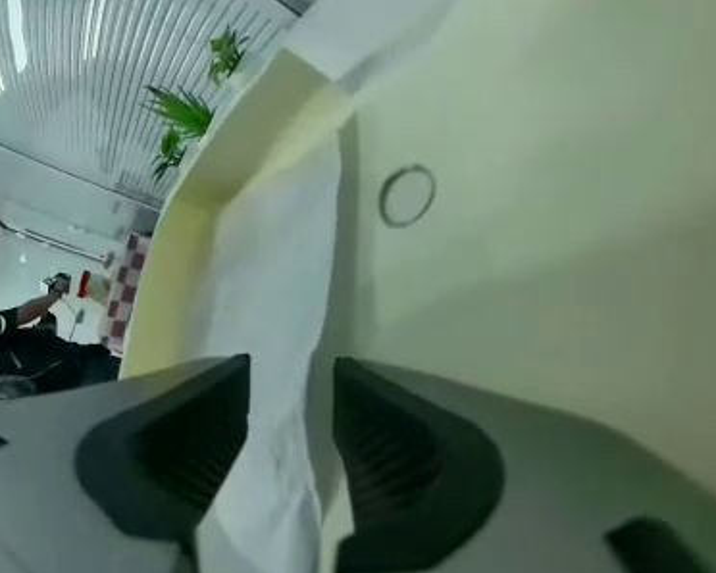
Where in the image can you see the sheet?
[283,300]

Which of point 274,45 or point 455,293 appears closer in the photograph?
point 455,293

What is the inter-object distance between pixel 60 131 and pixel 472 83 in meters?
1.115

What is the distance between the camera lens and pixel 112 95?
1.408ft

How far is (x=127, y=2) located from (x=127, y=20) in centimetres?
4.3

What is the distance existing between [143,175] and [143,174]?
0.011 metres

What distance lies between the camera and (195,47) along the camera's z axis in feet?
1.168

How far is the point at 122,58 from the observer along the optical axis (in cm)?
34.0

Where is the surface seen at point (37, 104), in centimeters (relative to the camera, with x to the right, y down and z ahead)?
(-88.7, -45.7, 39.3)

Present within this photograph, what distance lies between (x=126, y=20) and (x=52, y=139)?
676 millimetres

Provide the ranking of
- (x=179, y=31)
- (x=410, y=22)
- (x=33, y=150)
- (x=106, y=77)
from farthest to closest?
1. (x=33, y=150)
2. (x=106, y=77)
3. (x=179, y=31)
4. (x=410, y=22)

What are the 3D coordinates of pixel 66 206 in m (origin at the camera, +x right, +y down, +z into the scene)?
(-1.651, -0.360, 1.106)

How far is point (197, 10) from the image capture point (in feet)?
0.935

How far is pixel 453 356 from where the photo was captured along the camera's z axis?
0.307ft

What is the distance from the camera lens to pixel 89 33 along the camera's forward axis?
261 mm

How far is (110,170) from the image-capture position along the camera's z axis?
755 millimetres

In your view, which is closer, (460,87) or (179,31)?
(460,87)

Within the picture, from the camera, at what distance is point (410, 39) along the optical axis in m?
0.134
